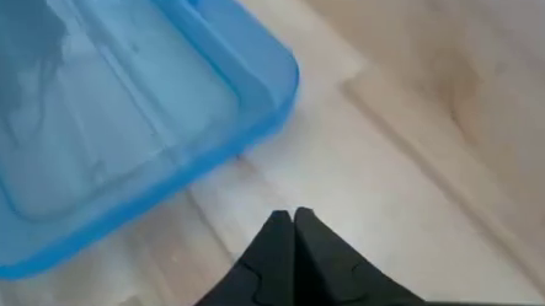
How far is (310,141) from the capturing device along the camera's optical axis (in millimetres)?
170

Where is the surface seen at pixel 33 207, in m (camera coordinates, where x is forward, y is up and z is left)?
(0.159, -0.023, 0.100)

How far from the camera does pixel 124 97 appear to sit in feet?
0.607

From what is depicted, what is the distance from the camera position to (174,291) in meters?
0.142

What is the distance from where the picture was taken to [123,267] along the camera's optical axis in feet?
0.483

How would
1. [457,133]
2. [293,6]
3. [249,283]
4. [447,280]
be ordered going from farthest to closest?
[293,6] → [457,133] → [447,280] → [249,283]

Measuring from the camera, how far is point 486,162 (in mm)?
162

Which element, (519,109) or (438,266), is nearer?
(438,266)

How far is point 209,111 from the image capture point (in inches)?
7.03

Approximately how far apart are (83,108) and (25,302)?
8.8 centimetres

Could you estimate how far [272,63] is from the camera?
185mm

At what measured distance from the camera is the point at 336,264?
73 mm

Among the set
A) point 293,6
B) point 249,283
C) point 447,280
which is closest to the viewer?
point 249,283

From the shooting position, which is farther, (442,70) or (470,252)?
(442,70)

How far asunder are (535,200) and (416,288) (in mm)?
58

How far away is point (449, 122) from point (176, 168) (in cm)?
11.6

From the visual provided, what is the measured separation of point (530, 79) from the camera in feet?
0.590

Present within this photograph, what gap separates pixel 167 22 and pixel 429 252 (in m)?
0.164

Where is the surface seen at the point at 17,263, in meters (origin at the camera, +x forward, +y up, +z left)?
(0.141, -0.041, 0.095)

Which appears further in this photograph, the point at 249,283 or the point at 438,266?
the point at 438,266

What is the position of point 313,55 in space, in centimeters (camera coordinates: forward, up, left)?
(19.2, 4.6, -1.9)

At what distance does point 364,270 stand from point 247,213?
3.51 inches

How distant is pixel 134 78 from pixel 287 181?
0.301ft
